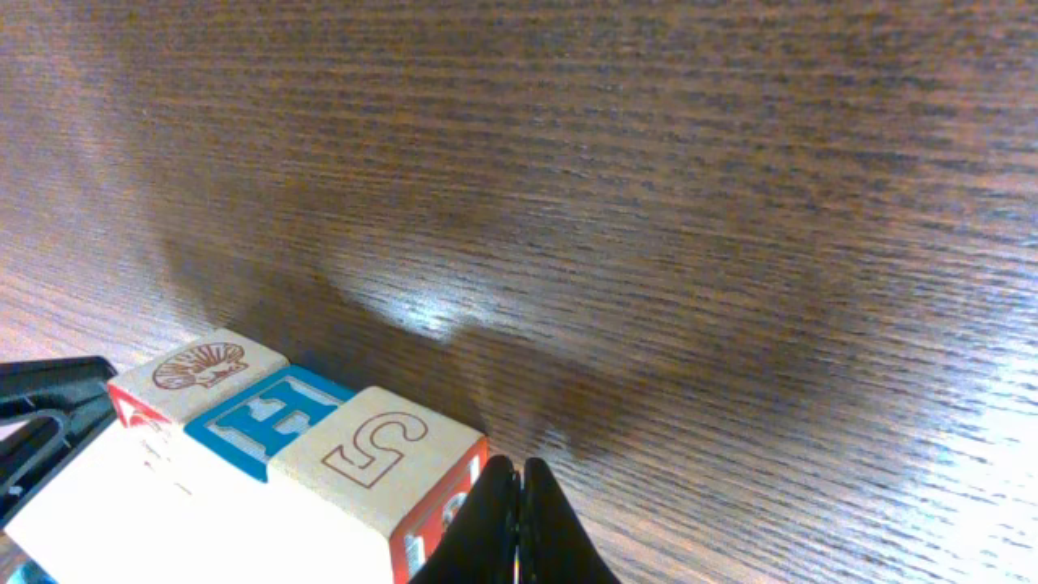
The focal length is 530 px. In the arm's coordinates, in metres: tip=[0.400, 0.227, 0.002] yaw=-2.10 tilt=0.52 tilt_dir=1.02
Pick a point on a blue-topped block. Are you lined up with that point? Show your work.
Blue-topped block: pixel (253, 422)
Going straight down, the gripper lands at: (538, 452)
Offset right in the picture ≈ -0.061 m
Offset up in the picture ≈ -0.003 m
Picture right, in the arm's axes = (cos(yaw), sin(yaw)) = (cos(-2.10), sin(-2.10)) = (-0.505, -0.863)
Picture up, in the arm's axes = (-sin(yaw), cos(yaw)) = (0.863, -0.505)
Move = offset right × picture right + offset up × picture up = -0.061 × (-0.505, -0.863) + (-0.003) × (0.863, -0.505) = (0.028, 0.054) m
New position = tip + move = (0.400, 0.227) + (0.028, 0.054) = (0.428, 0.281) m
Length of the move = √(0.028² + 0.054²) = 0.061 m
Lined up (within 0.02 m)? 0.061 ≥ 0.02, so no
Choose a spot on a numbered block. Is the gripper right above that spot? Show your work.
Numbered block: pixel (373, 477)
Going straight down, the gripper lands at: (538, 452)
Offset right in the picture ≈ -0.023 m
Offset up in the picture ≈ 0.000 m
Picture right, in the arm's axes = (cos(yaw), sin(yaw)) = (cos(-2.10), sin(-2.10)) = (-0.505, -0.863)
Picture up, in the arm's axes = (-sin(yaw), cos(yaw)) = (0.863, -0.505)
Move = offset right × picture right + offset up × picture up = -0.023 × (-0.505, -0.863) + 0.000 × (0.863, -0.505) = (0.012, 0.020) m
New position = tip + move = (0.400, 0.227) + (0.012, 0.020) = (0.412, 0.247) m
Length of the move = √(0.012² + 0.020²) = 0.023 m
Lined up (within 0.02 m)? 0.023 ≥ 0.02, so no
